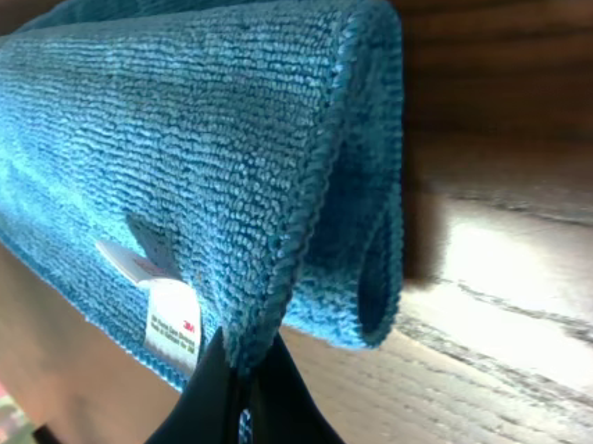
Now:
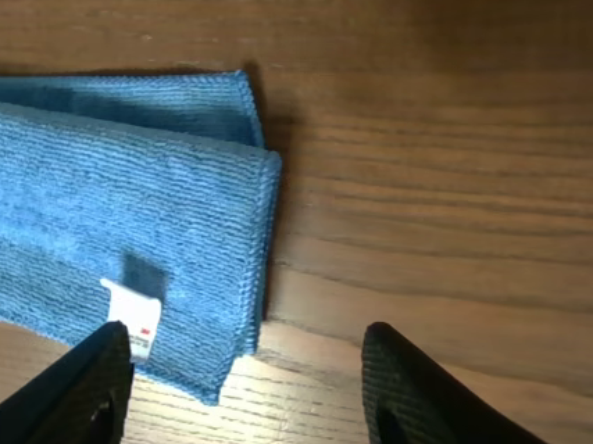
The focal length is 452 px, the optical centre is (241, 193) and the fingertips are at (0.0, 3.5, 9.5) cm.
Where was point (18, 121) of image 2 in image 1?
[71, 37]
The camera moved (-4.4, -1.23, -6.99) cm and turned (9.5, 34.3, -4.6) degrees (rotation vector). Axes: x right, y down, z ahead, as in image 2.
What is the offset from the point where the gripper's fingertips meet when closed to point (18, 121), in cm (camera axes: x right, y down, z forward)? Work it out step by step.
In image 1: (71, 37)
Lens distortion: small
Without the rotation = (71, 37) rotated by (-9.5, -34.3, 4.6) degrees = (-347, 21)
Shift in x = -347 - 18 = -365 px
Pixels from centre = -347 - 241 = -588 px
Depth = (focal length * move right - pixels from centre * move ahead) / shift = (452 * (-4.4) - (-588) * (-6.99)) / (-365) = (-1988.8 - 4110.12) / (-365) = -6098.92 / (-365) = 16.7 cm
Right of the camera = (x - centre x) * depth / focal length = (18 - 241) * 16.7 / 452 = -8.2 cm
Down from the camera = (y - centre y) * depth / focal length = (121 - 193) * 16.7 / 452 = -2.7 cm
Offset = (right, down, depth) - fingertips = (-8.2, -2.7, 16.7) - (0.0, 3.5, 9.5) = (-8.2, -6.2, 7.2) cm
If I closed now, would that point be between the fingertips? no
